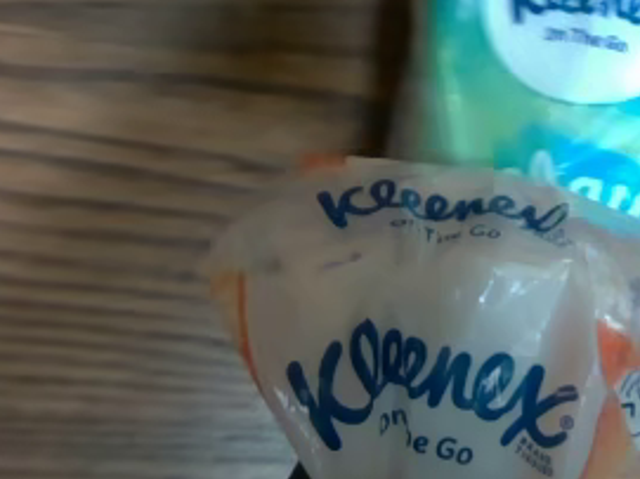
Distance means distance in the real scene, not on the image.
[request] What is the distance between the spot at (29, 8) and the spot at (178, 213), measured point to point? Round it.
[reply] Close to 4 centimeters.
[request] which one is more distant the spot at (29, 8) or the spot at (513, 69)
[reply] Looks like the spot at (29, 8).
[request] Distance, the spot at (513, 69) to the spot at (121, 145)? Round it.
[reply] Just about 7 centimeters.
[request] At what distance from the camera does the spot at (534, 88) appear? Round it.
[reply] Somewhere near 11 centimeters.
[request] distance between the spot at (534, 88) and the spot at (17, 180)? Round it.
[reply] roughly 9 centimeters
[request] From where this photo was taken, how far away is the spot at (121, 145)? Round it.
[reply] The depth is 14 centimeters.
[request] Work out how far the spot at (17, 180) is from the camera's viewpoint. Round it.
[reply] The spot at (17, 180) sits about 15 centimeters away.
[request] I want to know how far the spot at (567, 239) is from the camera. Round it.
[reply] The depth is 7 centimeters.
